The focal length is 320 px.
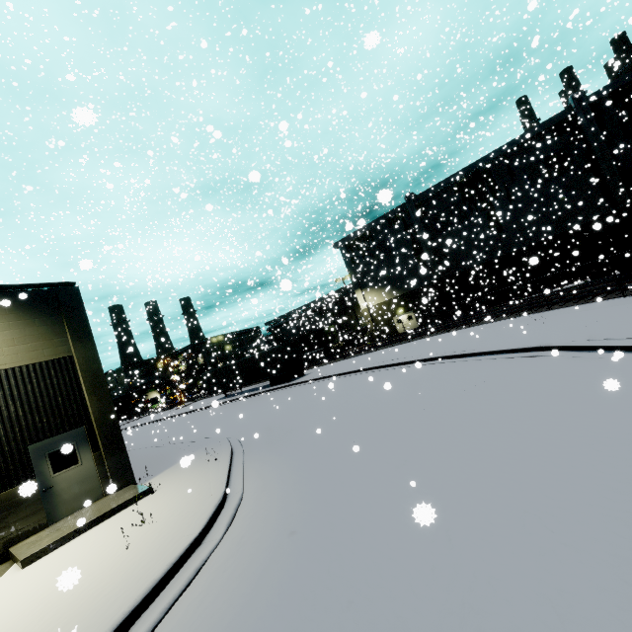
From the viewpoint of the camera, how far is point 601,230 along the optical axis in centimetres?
2030

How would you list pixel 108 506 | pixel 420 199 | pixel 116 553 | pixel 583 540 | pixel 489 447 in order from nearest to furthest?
pixel 583 540
pixel 489 447
pixel 116 553
pixel 108 506
pixel 420 199

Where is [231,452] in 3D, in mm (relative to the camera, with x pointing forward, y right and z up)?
(11781, -3148, -5099)

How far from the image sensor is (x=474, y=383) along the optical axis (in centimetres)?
1054

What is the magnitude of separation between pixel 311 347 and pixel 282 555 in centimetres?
3846

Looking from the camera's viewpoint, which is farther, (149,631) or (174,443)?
(174,443)

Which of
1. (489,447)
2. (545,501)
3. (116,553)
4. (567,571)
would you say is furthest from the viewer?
(116,553)

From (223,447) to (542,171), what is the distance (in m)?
38.9

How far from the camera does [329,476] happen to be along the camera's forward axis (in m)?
7.38

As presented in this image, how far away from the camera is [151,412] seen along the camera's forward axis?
2788 inches

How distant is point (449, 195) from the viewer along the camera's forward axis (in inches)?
1484

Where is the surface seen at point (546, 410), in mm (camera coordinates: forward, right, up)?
(6879, 5019, -2053)

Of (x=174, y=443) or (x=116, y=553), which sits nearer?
(x=116, y=553)

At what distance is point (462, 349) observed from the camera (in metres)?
15.9

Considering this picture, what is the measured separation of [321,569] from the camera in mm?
4500

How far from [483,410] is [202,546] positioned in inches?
278

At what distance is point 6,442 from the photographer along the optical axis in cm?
939

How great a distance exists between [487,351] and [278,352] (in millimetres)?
19814

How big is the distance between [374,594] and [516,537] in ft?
6.12

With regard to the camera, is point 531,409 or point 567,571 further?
point 531,409

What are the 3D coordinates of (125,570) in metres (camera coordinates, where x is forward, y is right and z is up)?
(5.85, -3.52, -4.71)

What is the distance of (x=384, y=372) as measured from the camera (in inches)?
727

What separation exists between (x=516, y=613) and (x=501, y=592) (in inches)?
10.4
